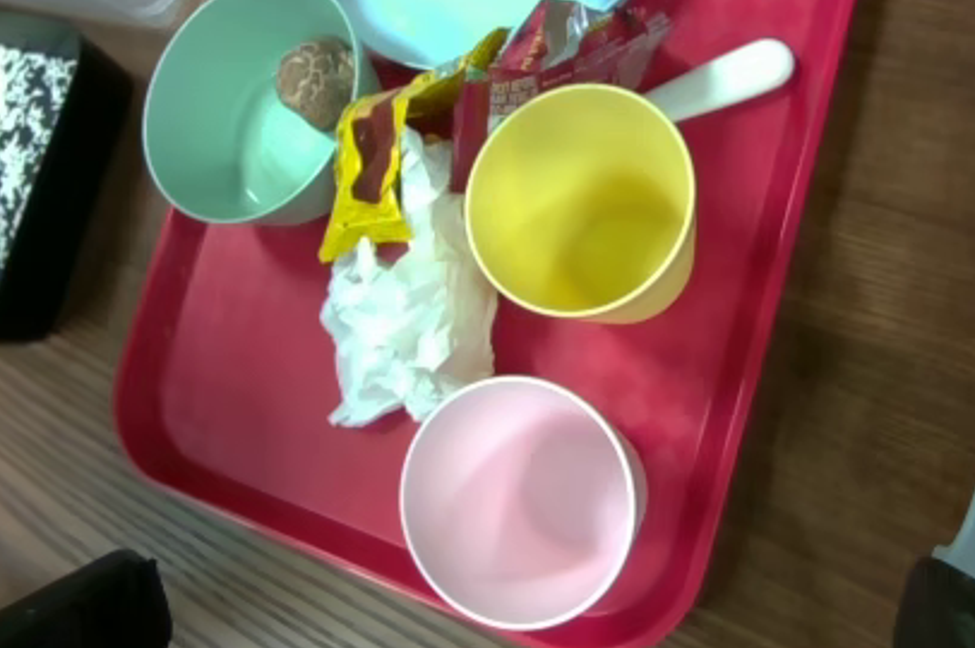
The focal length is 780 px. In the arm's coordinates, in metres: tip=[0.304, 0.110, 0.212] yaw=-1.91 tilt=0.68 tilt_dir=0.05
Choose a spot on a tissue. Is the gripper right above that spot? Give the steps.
Tissue: at (411, 308)
Going straight down, the gripper lands at: (692, 504)
Offset right in the picture ~ -0.098 m
Offset up in the picture ~ 0.073 m
Picture right, in the arm's axes = (cos(yaw), sin(yaw)) = (cos(-1.91), sin(-1.91)) = (-0.333, -0.943)
Picture up, in the arm's axes = (-sin(yaw), cos(yaw)) = (0.943, -0.333)
Move = offset right * picture right + offset up * picture up = -0.098 * (-0.333, -0.943) + 0.073 * (0.943, -0.333) = (0.101, 0.068) m
Target = tip + move = (0.304, 0.110) + (0.101, 0.068) = (0.405, 0.178) m
Length of the move = sqrt(0.101**2 + 0.068**2) = 0.122 m
Lined up (within 0.02 m)? 0.122 >= 0.02, so no
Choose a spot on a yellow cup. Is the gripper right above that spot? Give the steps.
Yellow cup: at (582, 188)
Going straight down, the gripper lands at: (692, 504)
Offset right in the picture ~ -0.035 m
Offset up in the picture ~ 0.119 m
Picture right, in the arm's axes = (cos(yaw), sin(yaw)) = (cos(-1.91), sin(-1.91)) = (-0.333, -0.943)
Picture up, in the arm's axes = (-sin(yaw), cos(yaw)) = (0.943, -0.333)
Move = offset right * picture right + offset up * picture up = -0.035 * (-0.333, -0.943) + 0.119 * (0.943, -0.333) = (0.124, -0.007) m
Target = tip + move = (0.304, 0.110) + (0.124, -0.007) = (0.428, 0.103) m
Length of the move = sqrt(0.124**2 + (-0.007)**2) = 0.124 m
Lined up (within 0.02 m)? 0.124 >= 0.02, so no
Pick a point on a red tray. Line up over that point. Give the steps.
Red tray: at (224, 390)
Going straight down, the gripper lands at: (692, 504)
Offset right in the picture ~ -0.226 m
Offset up in the picture ~ 0.049 m
Picture right, in the arm's axes = (cos(yaw), sin(yaw)) = (cos(-1.91), sin(-1.91)) = (-0.333, -0.943)
Picture up, in the arm's axes = (-sin(yaw), cos(yaw)) = (0.943, -0.333)
Move = offset right * picture right + offset up * picture up = -0.226 * (-0.333, -0.943) + 0.049 * (0.943, -0.333) = (0.121, 0.197) m
Target = tip + move = (0.304, 0.110) + (0.121, 0.197) = (0.425, 0.307) m
Length of the move = sqrt(0.121**2 + 0.197**2) = 0.231 m
Lined up before moving (within 0.02 m)? 0.231 >= 0.02, so no
